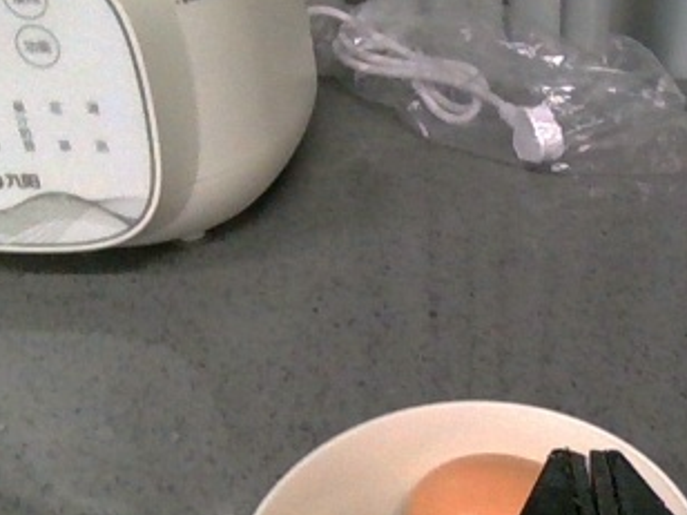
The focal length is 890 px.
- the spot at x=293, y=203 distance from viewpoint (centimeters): 48
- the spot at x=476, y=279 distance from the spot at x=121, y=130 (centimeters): 16
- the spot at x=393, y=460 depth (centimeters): 25
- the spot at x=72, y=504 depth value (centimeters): 31
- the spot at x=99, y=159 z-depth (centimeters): 38
